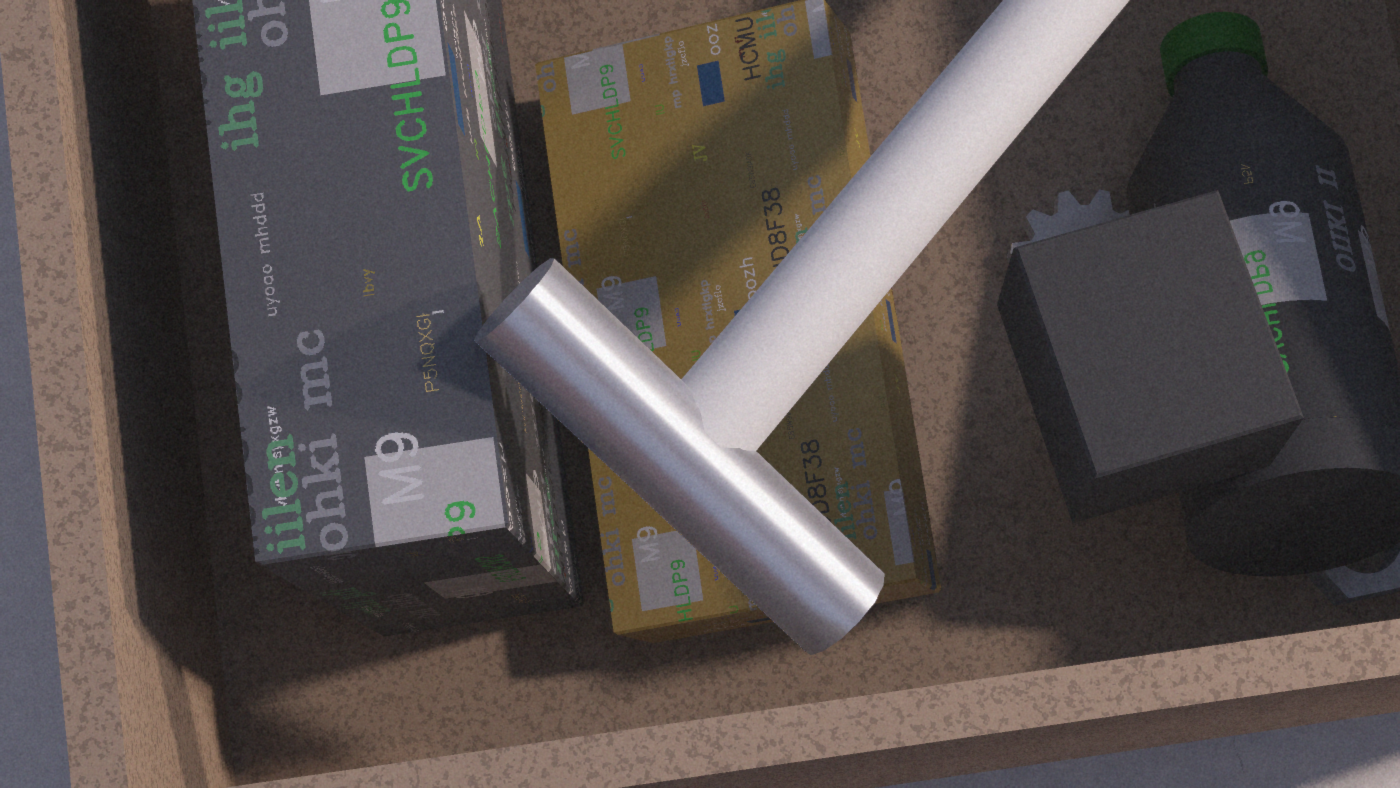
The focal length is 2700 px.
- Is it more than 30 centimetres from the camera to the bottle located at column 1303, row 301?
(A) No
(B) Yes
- (B) Yes
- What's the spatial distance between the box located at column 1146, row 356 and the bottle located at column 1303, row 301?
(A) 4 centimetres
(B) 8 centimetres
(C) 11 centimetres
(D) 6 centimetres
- (B) 8 centimetres
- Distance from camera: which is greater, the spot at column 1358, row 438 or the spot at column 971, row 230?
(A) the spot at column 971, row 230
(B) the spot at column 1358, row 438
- (A) the spot at column 971, row 230
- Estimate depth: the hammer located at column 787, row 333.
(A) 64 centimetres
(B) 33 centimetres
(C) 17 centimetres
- (A) 64 centimetres
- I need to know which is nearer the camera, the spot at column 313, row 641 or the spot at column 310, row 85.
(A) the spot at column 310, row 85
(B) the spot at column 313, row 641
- (A) the spot at column 310, row 85
